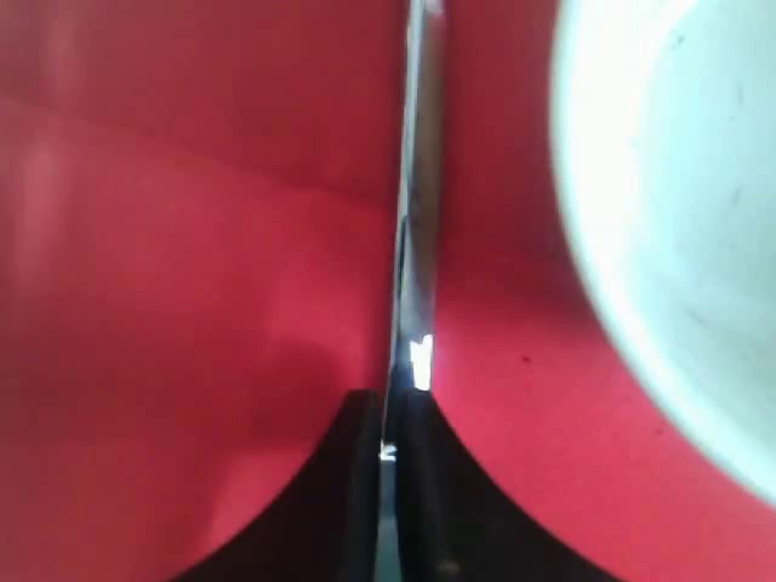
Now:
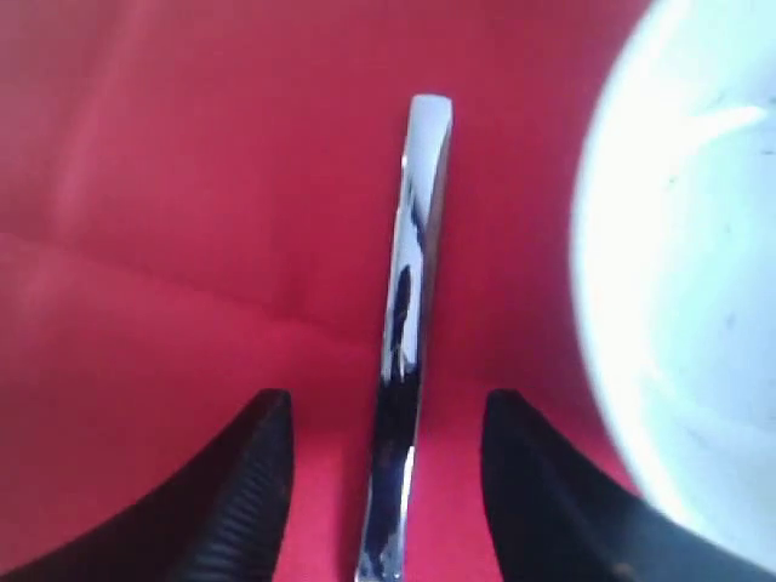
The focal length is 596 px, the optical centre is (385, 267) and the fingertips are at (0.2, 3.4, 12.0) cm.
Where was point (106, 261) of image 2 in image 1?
[106, 125]
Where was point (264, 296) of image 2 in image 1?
[278, 164]
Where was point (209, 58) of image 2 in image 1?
out of view
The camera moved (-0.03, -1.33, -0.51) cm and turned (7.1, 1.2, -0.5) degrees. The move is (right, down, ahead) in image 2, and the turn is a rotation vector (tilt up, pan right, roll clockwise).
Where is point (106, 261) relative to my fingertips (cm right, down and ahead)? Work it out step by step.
Same point in image 1: (106, 125)
Lens distortion: small
With the camera's turn undone = (106, 125) rotated by (-7.1, -1.2, 0.5) degrees = (98, 198)
Disparity in y = 198 - 261 = -63 px
Pixels from centre = 198 - 267 = -69 px
Depth = (focal length * move down - pixels from centre * move ahead) / disparity = (596 * (-1.33) - (-69) * (-0.51)) / (-63) = (-792.68 - 35.19) / (-63) = -827.87 / (-63) = 13.1 cm
Right of the camera = (x - centre x) * depth / focal length = (106 - 385) * 13.1 / 596 = -6.1 cm
Down from the camera = (y - centre y) * depth / focal length = (261 - 267) * 13.1 / 596 = -0.1 cm
Offset = (right, down, depth) - fingertips = (-6.1, -0.1, 13.1) - (0.2, 3.4, 12.0) = (-6.3, -3.5, 1.1) cm
Would the fingertips close on that exact spot? no
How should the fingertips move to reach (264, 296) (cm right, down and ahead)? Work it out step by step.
Same point in image 1: (278, 164)
Lens distortion: small
With the camera's turn undone = (278, 164) rotated by (-7.1, -1.2, 0.5) degrees = (267, 238)
Disparity in y = 238 - 296 = -58 px
Pixels from centre = 238 - 267 = -29 px
Depth = (focal length * move down - pixels from centre * move ahead) / disparity = (596 * (-1.33) - (-29) * (-0.51)) / (-58) = (-792.68 - 14.79) / (-58) = -807.47 / (-58) = 13.9 cm
Right of the camera = (x - centre x) * depth / focal length = (264 - 385) * 13.9 / 596 = -2.8 cm
Down from the camera = (y - centre y) * depth / focal length = (296 - 267) * 13.9 / 596 = 0.7 cm
Offset = (right, down, depth) - fingertips = (-2.8, 0.7, 13.9) - (0.2, 3.4, 12.0) = (-3.0, -2.7, 1.9) cm
Would the fingertips close on that exact spot? no
